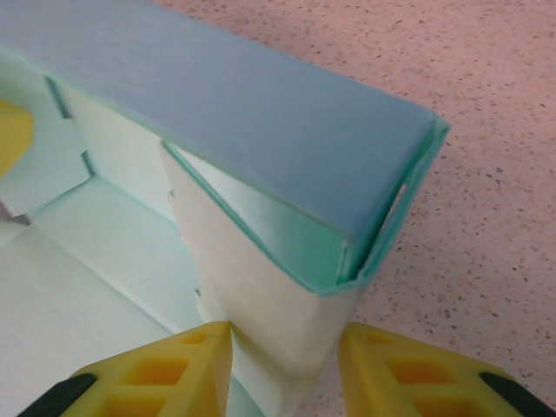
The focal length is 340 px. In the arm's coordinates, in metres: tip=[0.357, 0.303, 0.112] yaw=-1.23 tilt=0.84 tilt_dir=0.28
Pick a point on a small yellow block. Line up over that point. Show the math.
Small yellow block: at (16, 121)
Spot straight below the gripper: (284, 338)
Gap right in the image ≈ -0.097 m
Gap up in the image ≈ 0.075 m
Image right, in the arm's axes = (cos(yaw), sin(yaw)) = (cos(-1.23), sin(-1.23)) = (0.334, -0.942)
Image up, in the arm's axes = (-sin(yaw), cos(yaw)) = (0.942, 0.334)
Move = gap right · image right + gap up · image up = -0.097 · (0.334, -0.942) + 0.075 · (0.942, 0.334) = (0.038, 0.116) m
New position = tip + move = (0.357, 0.303) + (0.038, 0.116) = (0.395, 0.419) m
Distance to move = √(0.038² + 0.116²) = 0.122 m
Lined up to begin with (within 0.02 m)? 0.122 ≥ 0.02, so no
